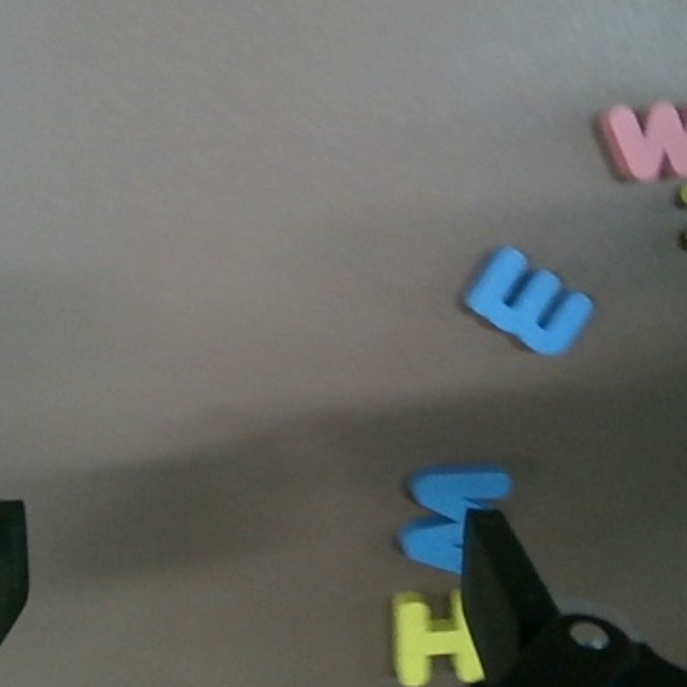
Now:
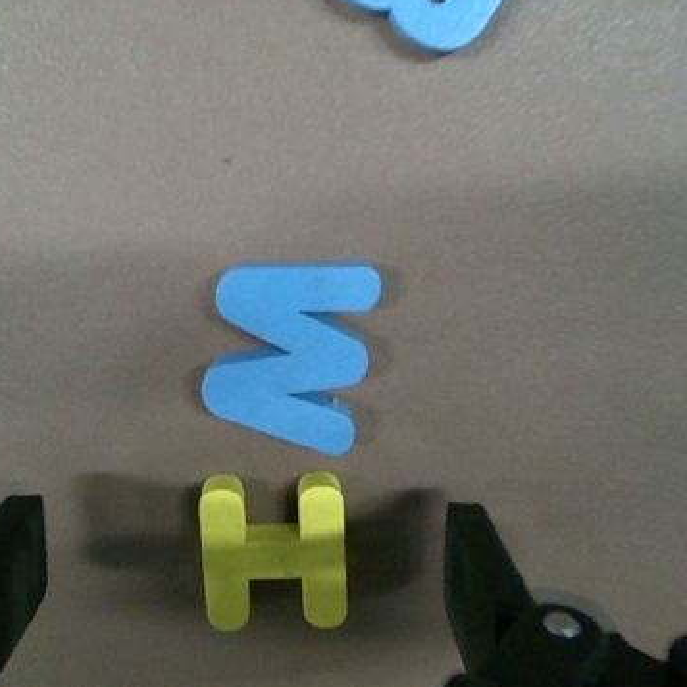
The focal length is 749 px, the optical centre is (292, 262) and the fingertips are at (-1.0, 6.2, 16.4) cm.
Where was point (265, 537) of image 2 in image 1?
[437, 629]
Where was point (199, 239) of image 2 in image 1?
[402, 453]
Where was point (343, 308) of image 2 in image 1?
[488, 496]
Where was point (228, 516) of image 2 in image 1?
[415, 617]
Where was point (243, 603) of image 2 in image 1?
[422, 669]
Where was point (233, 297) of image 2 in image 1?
[424, 490]
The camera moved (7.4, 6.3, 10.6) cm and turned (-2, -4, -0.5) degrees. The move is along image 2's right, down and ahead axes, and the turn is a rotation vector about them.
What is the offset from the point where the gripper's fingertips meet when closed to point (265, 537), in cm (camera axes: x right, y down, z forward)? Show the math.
Same point in image 1: (437, 629)
Lens distortion: small
Without the rotation = (437, 629) rotated by (2, 4, 0.5) degrees = (486, 604)
Parallax in x = 486 - 265 = 221 px
Pixels from centre = 486 - 292 = 194 px
Depth = (focal length * move right - pixels from centre * move ahead) / parallax = (749 * 7.4 - 194 * 10.6) / 221 = (5542.6 - 2056.4) / 221 = 3486.2 / 221 = 15.8 cm
Right of the camera = (x - centre x) * depth / focal length = (265 - 292) * 15.8 / 749 = -0.6 cm
Down from the camera = (y - centre y) * depth / focal length = (537 - 262) * 15.8 / 749 = 5.8 cm
Offset = (right, down, depth) - fingertips = (-0.6, 5.8, 15.8) - (-1.0, 6.2, 16.4) = (0.4, -0.4, -0.6) cm
Between the fingers? yes
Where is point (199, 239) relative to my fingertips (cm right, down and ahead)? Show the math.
Same point in image 1: (402, 453)
Lens distortion: small
Without the rotation = (402, 453) rotated by (2, 4, 0.5) degrees = (453, 429)
Parallax in x = 453 - 199 = 254 px
Pixels from centre = 453 - 292 = 161 px
Depth = (focal length * move right - pixels from centre * move ahead) / parallax = (749 * 7.4 - 161 * 10.6) / 254 = (5542.6 - 1706.6) / 254 = 3836 / 254 = 15.1 cm
Right of the camera = (x - centre x) * depth / focal length = (199 - 292) * 15.1 / 749 = -1.9 cm
Down from the camera = (y - centre y) * depth / focal length = (239 - 262) * 15.1 / 749 = -0.5 cm
Offset = (right, down, depth) - fingertips = (-1.9, -0.5, 15.1) - (-1.0, 6.2, 16.4) = (-0.9, -6.7, -1.3) cm
Between the fingers? no
